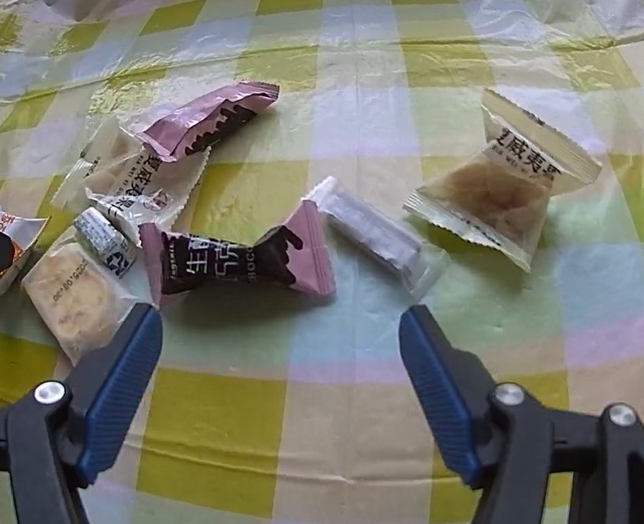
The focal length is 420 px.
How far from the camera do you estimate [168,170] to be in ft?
0.655

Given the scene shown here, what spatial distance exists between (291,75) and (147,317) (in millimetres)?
197

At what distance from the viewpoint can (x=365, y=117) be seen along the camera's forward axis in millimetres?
219

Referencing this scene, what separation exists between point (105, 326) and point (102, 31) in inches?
12.95

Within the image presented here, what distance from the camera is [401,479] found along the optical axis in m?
0.136

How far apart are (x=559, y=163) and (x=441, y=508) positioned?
141 millimetres

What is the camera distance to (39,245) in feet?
0.661

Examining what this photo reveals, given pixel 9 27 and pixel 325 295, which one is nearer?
pixel 325 295

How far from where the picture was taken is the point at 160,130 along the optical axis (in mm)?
196

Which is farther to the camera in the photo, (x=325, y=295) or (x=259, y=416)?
(x=325, y=295)

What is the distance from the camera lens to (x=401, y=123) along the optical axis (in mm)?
214

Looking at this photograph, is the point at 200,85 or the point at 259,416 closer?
the point at 259,416

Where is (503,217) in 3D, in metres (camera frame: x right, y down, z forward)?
(0.078, -0.017, 0.167)

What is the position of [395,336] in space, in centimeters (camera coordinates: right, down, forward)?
(2.9, 3.0, 16.2)

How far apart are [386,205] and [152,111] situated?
169mm

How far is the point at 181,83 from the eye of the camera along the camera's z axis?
25.7 centimetres

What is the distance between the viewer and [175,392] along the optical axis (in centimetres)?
15.9

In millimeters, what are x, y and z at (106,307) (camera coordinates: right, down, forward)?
(-91, 22, 162)

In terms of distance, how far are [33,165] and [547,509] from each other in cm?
35.1

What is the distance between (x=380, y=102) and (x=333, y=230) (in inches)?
3.49

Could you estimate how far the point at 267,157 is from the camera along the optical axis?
21.3 centimetres

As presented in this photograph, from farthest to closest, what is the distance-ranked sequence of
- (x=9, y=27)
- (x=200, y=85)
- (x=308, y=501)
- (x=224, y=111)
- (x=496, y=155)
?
(x=9, y=27) > (x=200, y=85) > (x=224, y=111) > (x=496, y=155) > (x=308, y=501)

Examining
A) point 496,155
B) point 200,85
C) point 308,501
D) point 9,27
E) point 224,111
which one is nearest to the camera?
point 308,501
